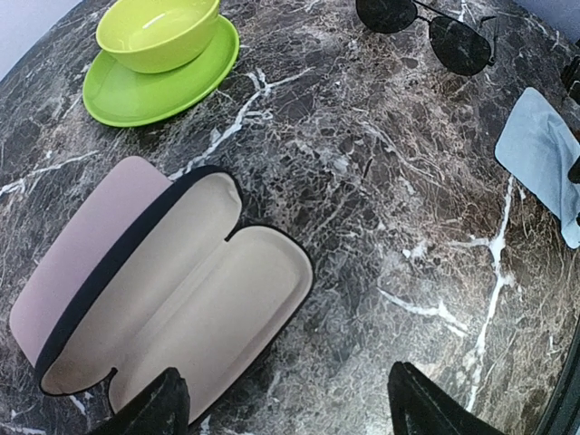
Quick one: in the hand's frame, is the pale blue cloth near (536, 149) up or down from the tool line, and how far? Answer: For the arm to point straight at the pale blue cloth near (536, 149), its up/down shift in the gripper's own frame is 0.058 m up.
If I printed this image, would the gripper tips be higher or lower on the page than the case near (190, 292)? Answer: The gripper tips are lower in the image.
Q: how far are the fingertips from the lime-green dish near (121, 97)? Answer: The lime-green dish near (121, 97) lies roughly 0.258 m from the fingertips.
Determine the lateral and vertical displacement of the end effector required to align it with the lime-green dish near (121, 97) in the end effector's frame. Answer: The in-plane displacement from the gripper axis to the lime-green dish near (121, 97) amounts to 0.145 m left and 0.089 m up.
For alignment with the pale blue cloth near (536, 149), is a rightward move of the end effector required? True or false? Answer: true
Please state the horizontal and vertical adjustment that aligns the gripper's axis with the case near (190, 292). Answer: In the gripper frame, pointing the fingers straight at the case near (190, 292) calls for a shift of 0.056 m left and 0.022 m down.
